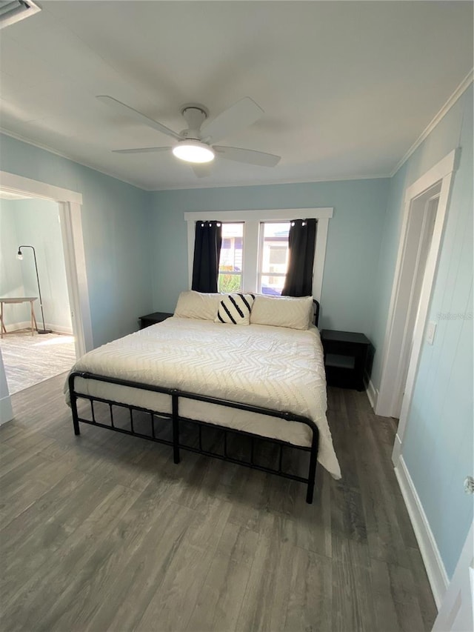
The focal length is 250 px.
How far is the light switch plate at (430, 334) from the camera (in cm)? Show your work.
Edge pixels: (433, 321), (428, 344)
Actual size ≈ 14.9 cm
Size in pixels = sqrt((433 - 428)^2 + (344 - 321)^2) = 24 px
Depth = focal length * actual size / size in pixels = 250 * 14.9 / 24 = 155.2 cm
